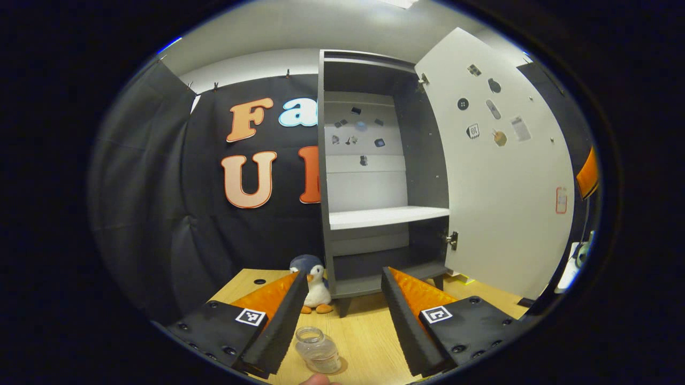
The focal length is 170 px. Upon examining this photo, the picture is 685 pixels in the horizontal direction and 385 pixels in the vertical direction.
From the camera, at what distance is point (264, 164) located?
787 mm

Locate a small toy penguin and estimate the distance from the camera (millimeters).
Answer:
[316, 289], 434 millimeters

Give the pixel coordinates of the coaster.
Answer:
(338, 368)

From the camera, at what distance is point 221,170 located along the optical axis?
0.77 m

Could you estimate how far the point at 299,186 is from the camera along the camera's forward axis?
808mm

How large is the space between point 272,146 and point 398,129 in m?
0.63

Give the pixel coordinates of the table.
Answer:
(369, 331)

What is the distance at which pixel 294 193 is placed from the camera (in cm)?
80.3

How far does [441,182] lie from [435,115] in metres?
0.24

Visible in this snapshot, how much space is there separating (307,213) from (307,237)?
133mm

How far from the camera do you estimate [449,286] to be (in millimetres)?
431

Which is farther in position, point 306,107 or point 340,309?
point 306,107

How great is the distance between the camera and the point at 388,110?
0.70 meters

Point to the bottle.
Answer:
(318,350)

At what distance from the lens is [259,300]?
0.09 metres

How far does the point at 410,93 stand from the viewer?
21.24 inches

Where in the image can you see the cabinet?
(374, 176)

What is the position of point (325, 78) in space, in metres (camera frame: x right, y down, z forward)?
(-0.065, -0.521, 0.524)

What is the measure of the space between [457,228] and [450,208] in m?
0.07

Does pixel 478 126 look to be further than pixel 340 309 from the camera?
No

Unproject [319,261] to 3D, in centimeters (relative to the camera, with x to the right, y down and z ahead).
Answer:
(-6.4, 22.0, 46.0)

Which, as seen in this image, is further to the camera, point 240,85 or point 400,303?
point 240,85
